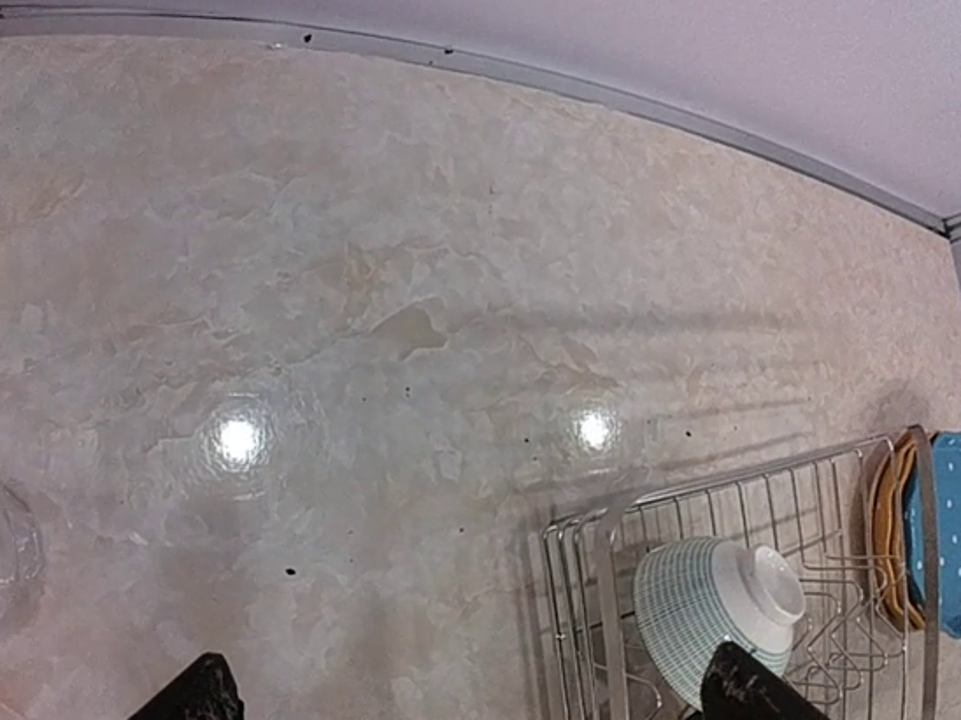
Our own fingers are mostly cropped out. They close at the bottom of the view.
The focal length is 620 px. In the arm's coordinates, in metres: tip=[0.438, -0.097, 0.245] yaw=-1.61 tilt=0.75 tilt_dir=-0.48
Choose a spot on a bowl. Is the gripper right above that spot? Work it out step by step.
Bowl: at (707, 592)
Spot straight below the gripper: (299, 567)
Offset right in the image ≈ 0.182 m
Offset up in the image ≈ -0.017 m
Image right, in the arm's axes = (cos(yaw), sin(yaw)) = (cos(-1.61), sin(-1.61)) = (-0.039, -0.999)
Image up, in the arm's axes = (-sin(yaw), cos(yaw)) = (0.999, -0.039)
Move = offset right * image right + offset up * image up = 0.182 * (-0.039, -0.999) + (-0.017) * (0.999, -0.039) = (-0.024, -0.181) m
New position = tip + move = (0.438, -0.097) + (-0.024, -0.181) = (0.414, -0.278) m
Distance to move = sqrt((-0.024)^2 + (-0.181)^2) = 0.183 m
Lined up (within 0.02 m)? 0.183 >= 0.02, so no
